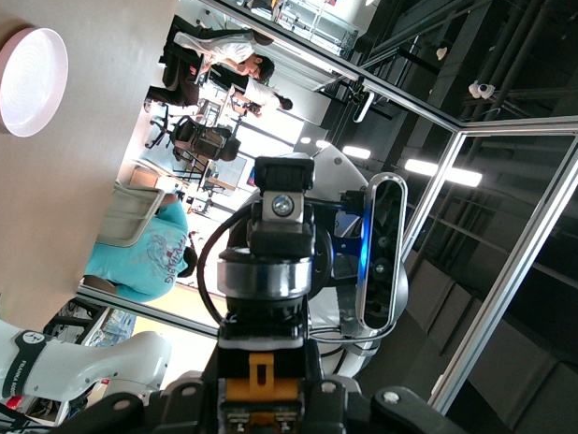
The range from the camera to point x=447, y=401 is 102.3 centimetres.
Point x=149, y=287 sits 157.7 centimetres from the camera.
Point x=15, y=312 sits 88.2 centimetres from the camera.
The camera sees point x=558, y=210 at a depth of 89.9 centimetres.
The depth of point x=523, y=410 minus the depth of point x=340, y=349 comes out to 183.0 centimetres.
